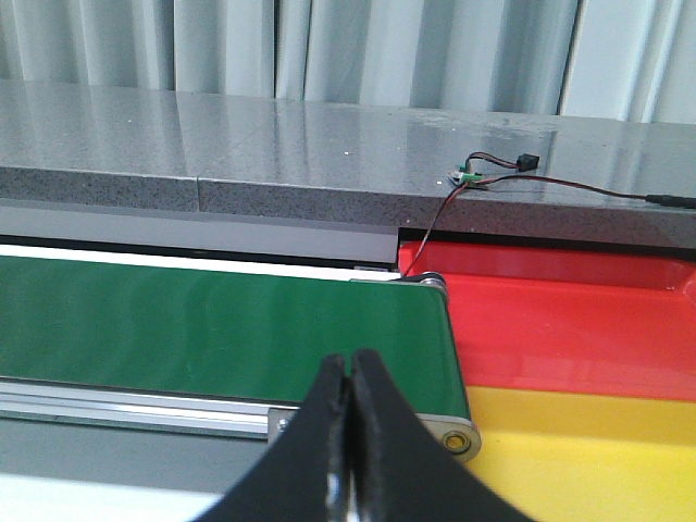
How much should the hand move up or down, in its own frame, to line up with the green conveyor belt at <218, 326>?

10.5 cm down

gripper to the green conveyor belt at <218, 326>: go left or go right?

left

